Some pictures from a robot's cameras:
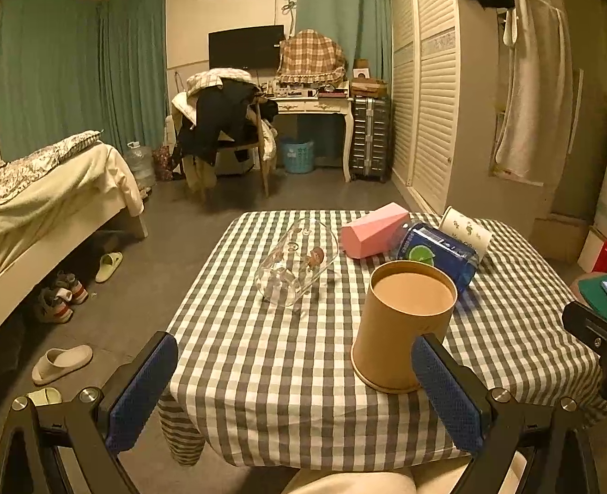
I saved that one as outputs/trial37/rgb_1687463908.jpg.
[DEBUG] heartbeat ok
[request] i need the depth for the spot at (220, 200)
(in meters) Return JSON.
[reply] {"result_m": 2.03}
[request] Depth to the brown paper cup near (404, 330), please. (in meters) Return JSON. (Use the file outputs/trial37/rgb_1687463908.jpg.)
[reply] {"result_m": 0.19}
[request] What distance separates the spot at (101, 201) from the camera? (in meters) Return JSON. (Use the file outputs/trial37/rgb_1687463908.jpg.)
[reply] {"result_m": 1.13}
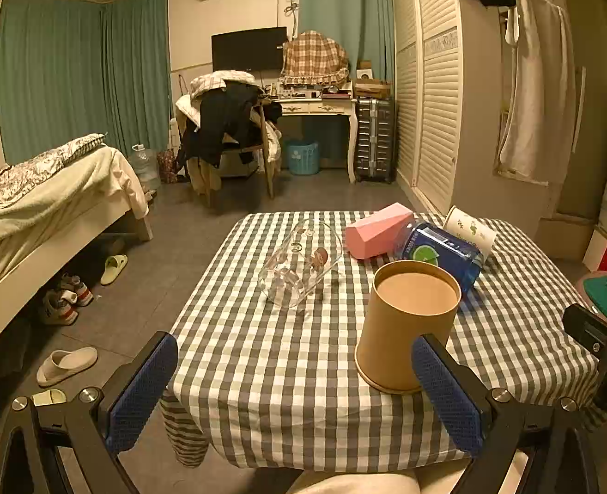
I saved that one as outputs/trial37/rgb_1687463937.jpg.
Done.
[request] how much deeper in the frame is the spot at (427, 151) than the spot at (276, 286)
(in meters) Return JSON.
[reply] {"result_m": 1.32}
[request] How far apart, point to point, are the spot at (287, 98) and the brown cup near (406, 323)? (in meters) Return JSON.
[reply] {"result_m": 2.36}
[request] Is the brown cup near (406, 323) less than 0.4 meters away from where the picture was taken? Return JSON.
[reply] {"result": true}
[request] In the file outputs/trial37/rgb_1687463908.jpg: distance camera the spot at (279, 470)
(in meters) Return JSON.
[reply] {"result_m": 0.54}
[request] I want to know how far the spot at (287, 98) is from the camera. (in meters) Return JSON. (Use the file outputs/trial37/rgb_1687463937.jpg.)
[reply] {"result_m": 2.15}
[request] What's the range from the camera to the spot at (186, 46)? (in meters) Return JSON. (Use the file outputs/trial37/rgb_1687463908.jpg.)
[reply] {"result_m": 2.24}
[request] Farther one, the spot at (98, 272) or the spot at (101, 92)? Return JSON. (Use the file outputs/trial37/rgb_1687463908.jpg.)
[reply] {"result": "spot at (101, 92)"}
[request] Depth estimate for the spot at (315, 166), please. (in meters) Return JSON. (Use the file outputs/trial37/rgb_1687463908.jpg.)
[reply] {"result_m": 2.69}
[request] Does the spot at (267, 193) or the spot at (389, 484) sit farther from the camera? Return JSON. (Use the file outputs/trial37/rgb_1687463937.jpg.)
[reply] {"result": "spot at (267, 193)"}
